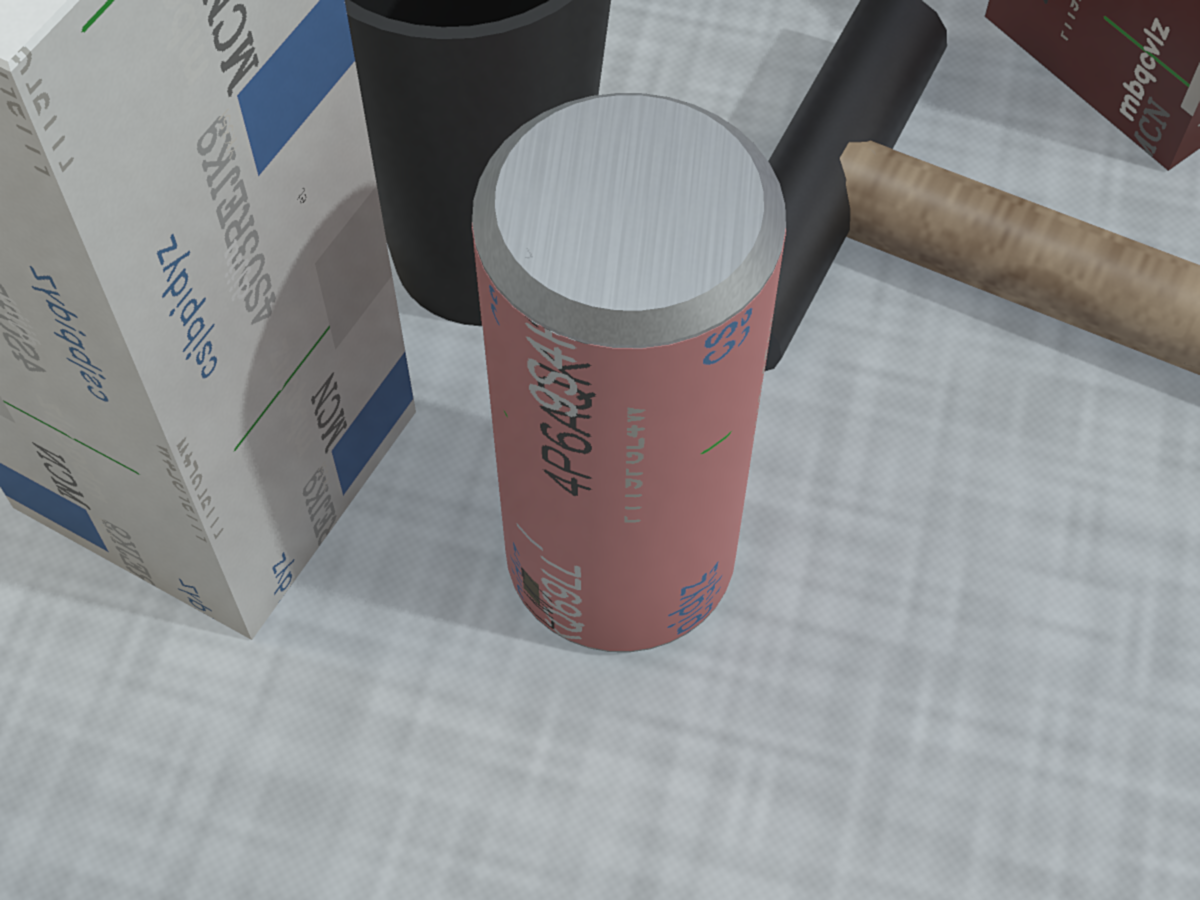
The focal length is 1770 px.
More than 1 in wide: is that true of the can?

Yes.

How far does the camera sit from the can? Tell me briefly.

11.4 in, roughly.

